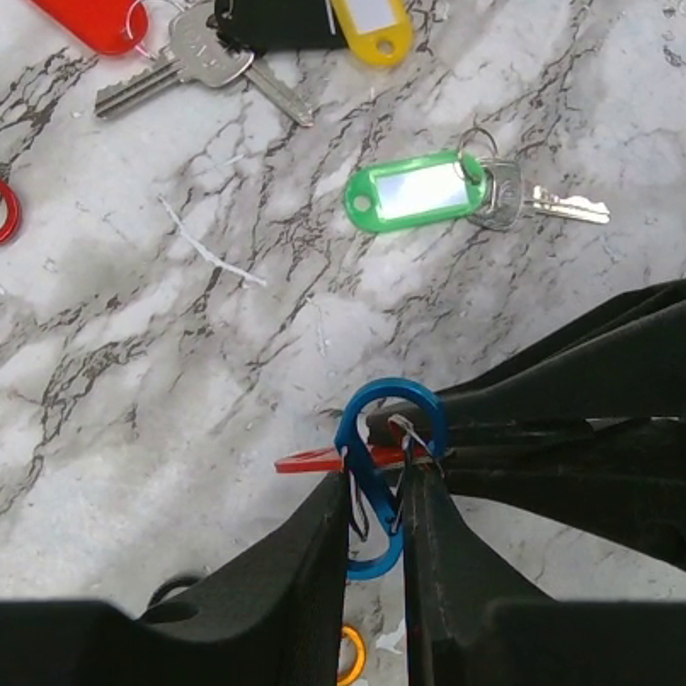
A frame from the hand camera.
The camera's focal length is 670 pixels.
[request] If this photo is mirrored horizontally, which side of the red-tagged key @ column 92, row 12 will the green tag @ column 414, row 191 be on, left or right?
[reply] left
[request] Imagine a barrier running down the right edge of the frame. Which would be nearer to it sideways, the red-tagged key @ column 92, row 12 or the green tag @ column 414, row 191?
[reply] the green tag
